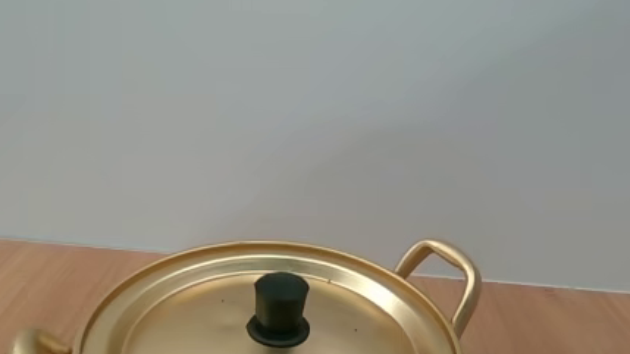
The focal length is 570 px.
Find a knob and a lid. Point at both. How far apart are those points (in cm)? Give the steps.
Knob: at (278, 323), depth ~ 23.4 cm
Lid: at (320, 318), depth ~ 26.5 cm
Difference across the image ~ 1.7 cm
Depth difference = 26.5 - 23.4 = 3.1 cm
Total distance = sqrt(difference across the image**2 + depth difference**2) = sqrt(1.7**2 + 3.1**2) = 3.5 cm
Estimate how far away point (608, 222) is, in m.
0.427
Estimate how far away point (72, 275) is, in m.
0.405
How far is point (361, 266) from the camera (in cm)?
31.0
